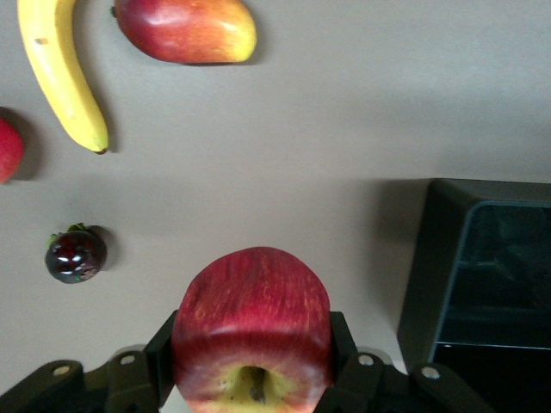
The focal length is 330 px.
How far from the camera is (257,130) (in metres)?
0.352

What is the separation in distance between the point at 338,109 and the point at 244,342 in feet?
0.917

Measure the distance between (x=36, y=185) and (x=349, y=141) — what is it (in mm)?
357

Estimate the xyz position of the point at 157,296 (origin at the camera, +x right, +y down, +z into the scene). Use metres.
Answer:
(-0.155, 0.111, 0.429)

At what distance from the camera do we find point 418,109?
339 millimetres

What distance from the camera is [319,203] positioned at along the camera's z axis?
1.239ft

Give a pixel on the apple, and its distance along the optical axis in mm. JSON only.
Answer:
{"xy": [251, 311], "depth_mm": 122}

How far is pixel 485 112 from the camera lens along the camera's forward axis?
337 mm

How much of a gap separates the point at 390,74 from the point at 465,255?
0.227m

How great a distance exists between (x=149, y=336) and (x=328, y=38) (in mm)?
427

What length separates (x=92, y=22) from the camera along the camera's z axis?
321 millimetres

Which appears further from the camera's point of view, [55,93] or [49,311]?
[49,311]

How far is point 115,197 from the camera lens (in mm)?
383

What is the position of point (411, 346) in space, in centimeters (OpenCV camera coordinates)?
(15.1, 15.4, 37.5)

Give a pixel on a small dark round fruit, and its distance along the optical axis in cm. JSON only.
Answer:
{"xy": [76, 255], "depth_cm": 36.0}

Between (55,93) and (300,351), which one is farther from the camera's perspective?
(55,93)

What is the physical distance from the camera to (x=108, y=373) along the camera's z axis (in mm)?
105

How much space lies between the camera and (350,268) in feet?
1.330

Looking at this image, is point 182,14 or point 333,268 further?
point 333,268
